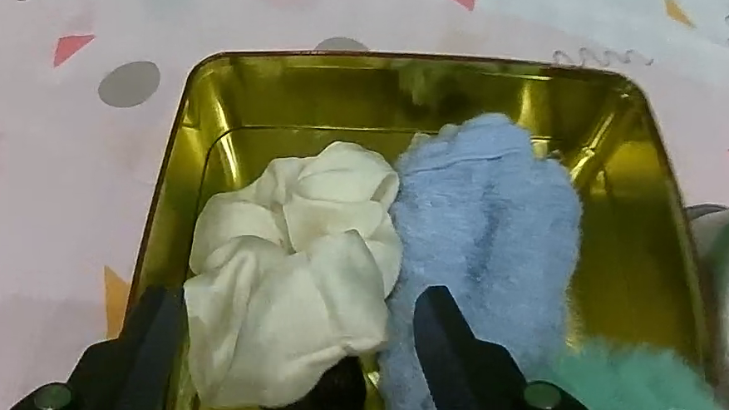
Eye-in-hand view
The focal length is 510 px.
Q: right or left: where does the towel seen at [485, 217] have to go to get to the white cloth seen at [258, 307]? Return JSON.
A: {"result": "left"}
Q: Which direction in the image, down or up, should the towel seen at [485, 217] be moved toward the gold tray seen at [249, 108]? Return JSON.
A: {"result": "up"}
Q: Is the gold tray seen at [249, 108] closer to the camera than the white cloth seen at [258, 307]? Answer closer if so, farther if not. Return JSON.
A: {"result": "farther"}
Q: Relative to where the white cloth seen at [258, 307] is in the frame, is the towel seen at [485, 217] up or down? Return JSON.
A: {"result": "up"}
Q: Suppose the fingers open to 5 inches. Is the white cloth seen at [258, 307] too wide to slip between them? Return JSON.
A: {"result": false}
Q: Across the image, toward the gold tray seen at [249, 108], which way does the towel seen at [485, 217] need to go? Left or right? Return JSON.
A: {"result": "left"}
